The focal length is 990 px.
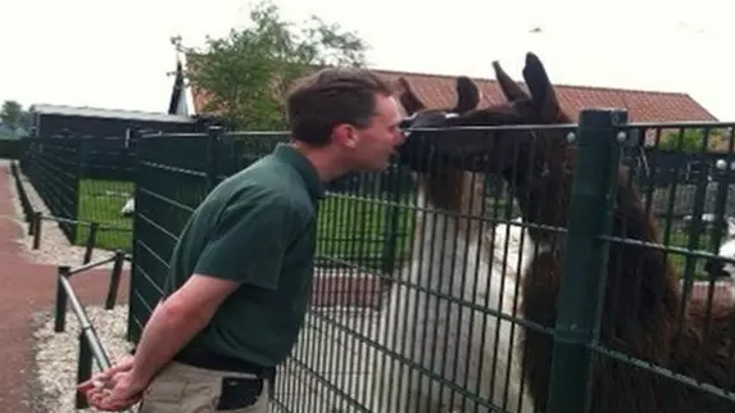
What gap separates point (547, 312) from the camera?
2.92 metres

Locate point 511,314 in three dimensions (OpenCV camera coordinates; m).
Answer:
(0.44, 0.33, 3.03)

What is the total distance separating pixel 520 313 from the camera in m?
3.07

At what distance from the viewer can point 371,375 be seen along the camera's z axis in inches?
156

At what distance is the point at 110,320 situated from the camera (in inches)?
435

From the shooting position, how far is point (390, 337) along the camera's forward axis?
3.89m

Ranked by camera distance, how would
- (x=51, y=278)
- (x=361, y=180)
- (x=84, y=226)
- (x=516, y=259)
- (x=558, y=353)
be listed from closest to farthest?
(x=558, y=353) → (x=516, y=259) → (x=361, y=180) → (x=51, y=278) → (x=84, y=226)

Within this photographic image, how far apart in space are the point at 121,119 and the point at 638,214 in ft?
145

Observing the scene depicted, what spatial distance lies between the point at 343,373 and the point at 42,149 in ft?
86.0

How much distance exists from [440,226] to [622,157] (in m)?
1.02

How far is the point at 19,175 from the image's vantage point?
1526 inches

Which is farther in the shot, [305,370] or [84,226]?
[84,226]

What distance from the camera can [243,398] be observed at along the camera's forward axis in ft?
9.42

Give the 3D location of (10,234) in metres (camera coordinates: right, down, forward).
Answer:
(-7.21, 0.56, 20.15)

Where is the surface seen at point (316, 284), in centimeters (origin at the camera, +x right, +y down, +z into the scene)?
(-24, 36, 457)

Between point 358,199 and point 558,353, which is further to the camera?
point 358,199

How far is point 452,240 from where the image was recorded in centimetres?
337

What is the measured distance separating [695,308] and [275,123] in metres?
38.6

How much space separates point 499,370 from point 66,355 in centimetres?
685

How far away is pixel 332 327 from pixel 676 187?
2293mm

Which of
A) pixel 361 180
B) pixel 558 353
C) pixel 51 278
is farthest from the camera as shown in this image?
pixel 51 278

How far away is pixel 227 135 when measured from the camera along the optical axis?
5741mm

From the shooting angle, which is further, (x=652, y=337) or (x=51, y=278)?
(x=51, y=278)
